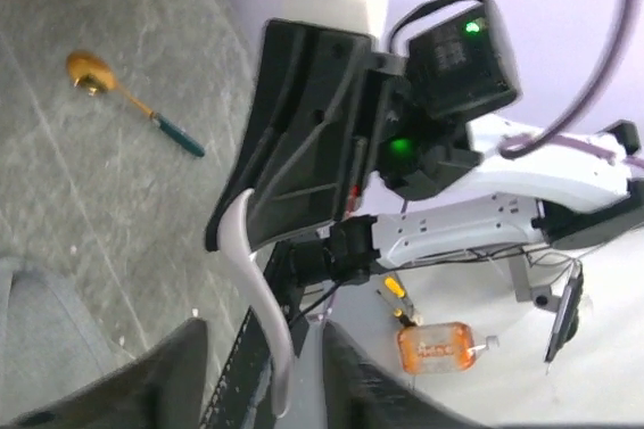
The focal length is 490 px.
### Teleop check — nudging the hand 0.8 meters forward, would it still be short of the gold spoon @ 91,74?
nope

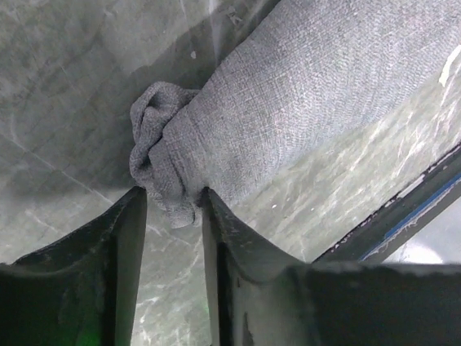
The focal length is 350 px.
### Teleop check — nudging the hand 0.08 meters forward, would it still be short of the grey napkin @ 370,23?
nope

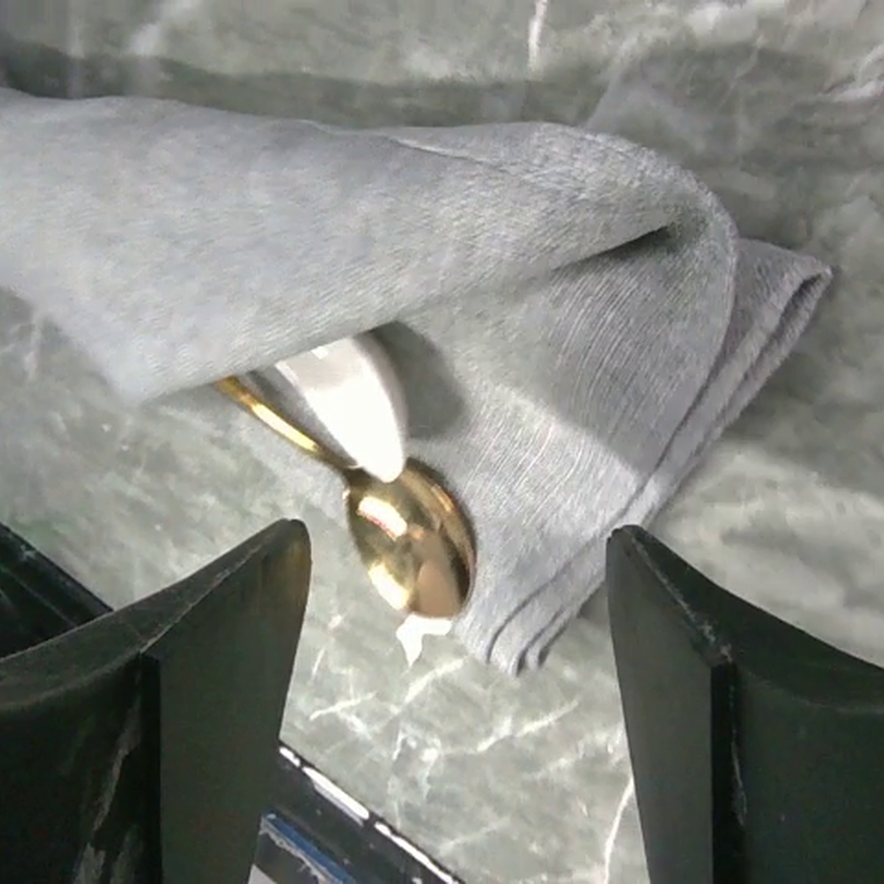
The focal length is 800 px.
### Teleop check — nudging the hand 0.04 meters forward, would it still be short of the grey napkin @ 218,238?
yep

